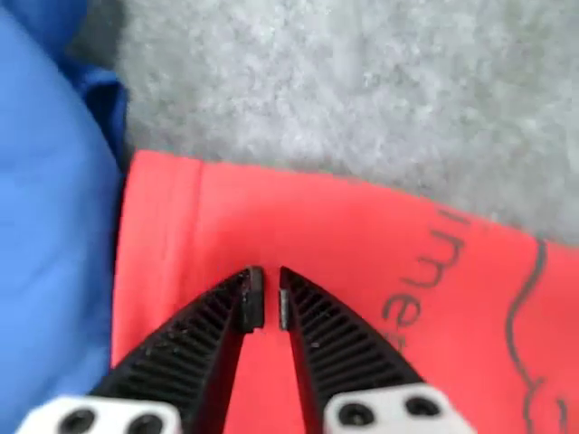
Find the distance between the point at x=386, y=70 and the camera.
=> Roughly 0.112 m.
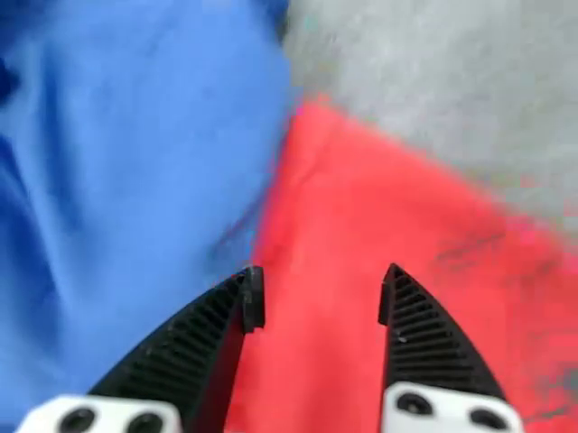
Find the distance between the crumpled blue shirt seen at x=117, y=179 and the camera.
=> Roughly 0.163 m.
